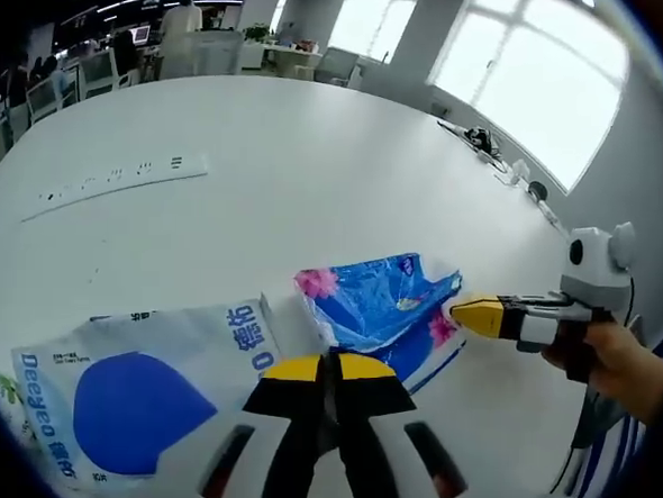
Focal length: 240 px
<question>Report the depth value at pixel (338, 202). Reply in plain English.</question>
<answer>Around 25.8 cm.</answer>
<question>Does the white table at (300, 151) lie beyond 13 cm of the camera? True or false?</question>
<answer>true</answer>
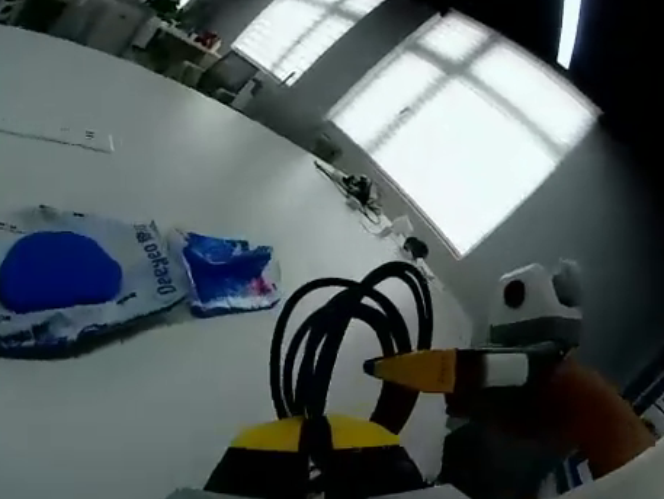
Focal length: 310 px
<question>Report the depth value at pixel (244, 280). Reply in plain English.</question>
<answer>Around 34.9 cm.</answer>
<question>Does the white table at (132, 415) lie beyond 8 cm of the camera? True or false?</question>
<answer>true</answer>
